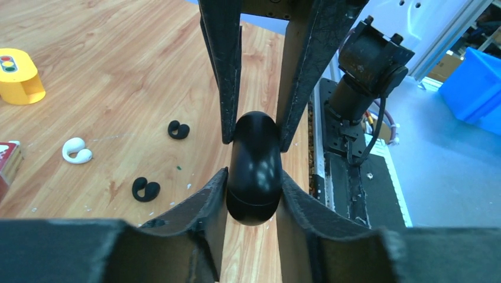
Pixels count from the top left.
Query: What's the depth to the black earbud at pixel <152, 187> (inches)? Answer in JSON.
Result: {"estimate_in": 9.6}
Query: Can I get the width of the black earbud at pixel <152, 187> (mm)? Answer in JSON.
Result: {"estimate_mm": 18}
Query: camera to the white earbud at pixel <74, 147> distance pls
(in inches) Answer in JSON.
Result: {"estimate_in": 9.8}
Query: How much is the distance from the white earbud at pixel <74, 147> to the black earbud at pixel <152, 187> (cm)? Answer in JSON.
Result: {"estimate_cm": 8.8}
